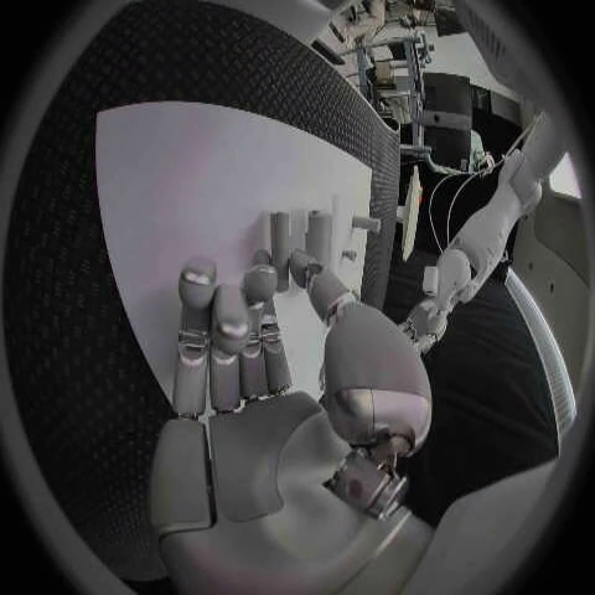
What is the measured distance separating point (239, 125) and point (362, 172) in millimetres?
237

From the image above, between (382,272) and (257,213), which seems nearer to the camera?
(257,213)

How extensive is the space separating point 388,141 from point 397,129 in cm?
7.5

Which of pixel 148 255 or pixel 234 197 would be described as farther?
pixel 234 197

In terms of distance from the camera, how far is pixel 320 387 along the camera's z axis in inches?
12.59

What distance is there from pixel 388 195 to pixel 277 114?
1.466ft

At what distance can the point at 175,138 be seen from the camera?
6.7cm

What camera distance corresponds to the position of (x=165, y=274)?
0.086 meters

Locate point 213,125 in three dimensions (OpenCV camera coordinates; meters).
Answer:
(-0.053, -0.091, 0.081)

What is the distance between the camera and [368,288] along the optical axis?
43.4cm

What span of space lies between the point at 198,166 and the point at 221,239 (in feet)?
0.144

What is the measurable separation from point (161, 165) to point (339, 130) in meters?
0.217

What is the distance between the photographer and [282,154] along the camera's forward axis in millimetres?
126

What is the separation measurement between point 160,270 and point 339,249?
0.710 feet

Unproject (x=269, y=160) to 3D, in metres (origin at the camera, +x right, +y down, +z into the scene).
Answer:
(-0.020, -0.091, 0.120)

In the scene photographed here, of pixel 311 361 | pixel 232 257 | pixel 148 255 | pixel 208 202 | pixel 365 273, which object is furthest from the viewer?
pixel 365 273

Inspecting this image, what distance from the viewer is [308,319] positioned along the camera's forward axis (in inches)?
8.71

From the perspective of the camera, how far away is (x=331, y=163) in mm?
178

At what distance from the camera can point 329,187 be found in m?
0.186

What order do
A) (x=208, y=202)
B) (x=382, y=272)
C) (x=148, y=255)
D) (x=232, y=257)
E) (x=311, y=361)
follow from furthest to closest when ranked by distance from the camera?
(x=382, y=272)
(x=311, y=361)
(x=232, y=257)
(x=208, y=202)
(x=148, y=255)

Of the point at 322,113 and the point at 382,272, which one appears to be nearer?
the point at 322,113

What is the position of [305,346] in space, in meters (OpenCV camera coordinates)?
(0.018, 0.057, 0.234)

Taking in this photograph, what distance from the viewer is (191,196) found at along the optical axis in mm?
86
